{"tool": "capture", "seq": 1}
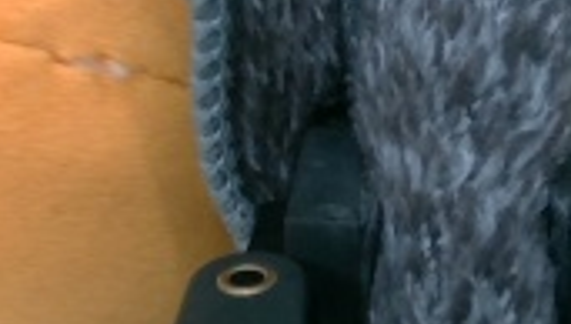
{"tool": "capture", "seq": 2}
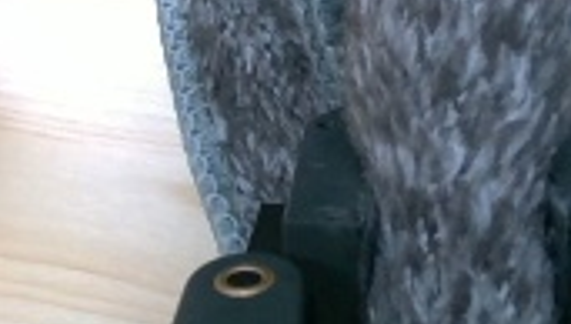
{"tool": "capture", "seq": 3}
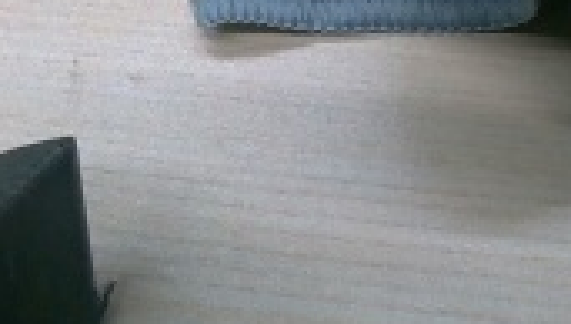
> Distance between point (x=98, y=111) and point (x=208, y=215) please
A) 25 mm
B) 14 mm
A
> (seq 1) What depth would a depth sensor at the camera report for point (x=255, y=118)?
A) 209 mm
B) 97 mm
B
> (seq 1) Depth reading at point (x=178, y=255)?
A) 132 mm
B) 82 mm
A
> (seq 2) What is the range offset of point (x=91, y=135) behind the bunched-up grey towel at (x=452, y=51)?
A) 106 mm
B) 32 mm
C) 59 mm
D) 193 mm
A
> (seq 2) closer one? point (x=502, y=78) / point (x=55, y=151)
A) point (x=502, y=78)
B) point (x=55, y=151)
A
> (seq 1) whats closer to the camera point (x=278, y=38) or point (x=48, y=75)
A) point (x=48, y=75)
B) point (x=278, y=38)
B
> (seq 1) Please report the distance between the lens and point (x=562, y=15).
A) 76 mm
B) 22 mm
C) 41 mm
A
